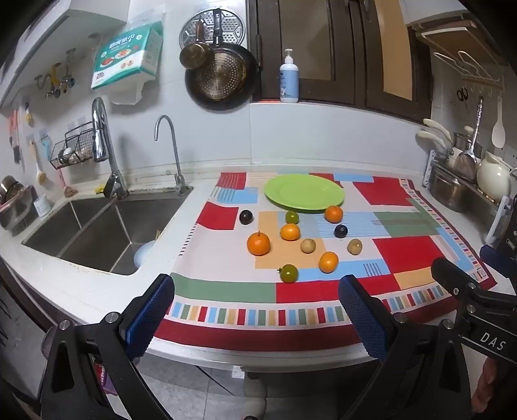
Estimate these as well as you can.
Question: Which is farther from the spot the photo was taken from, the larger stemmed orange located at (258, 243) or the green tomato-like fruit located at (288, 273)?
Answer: the larger stemmed orange

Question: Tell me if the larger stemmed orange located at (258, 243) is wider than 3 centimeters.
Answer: yes

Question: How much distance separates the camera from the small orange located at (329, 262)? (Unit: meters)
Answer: The camera is 0.287 meters from the small orange located at (329, 262).

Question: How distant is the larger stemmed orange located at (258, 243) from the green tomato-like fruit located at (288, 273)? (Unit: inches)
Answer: roughly 2.9 inches

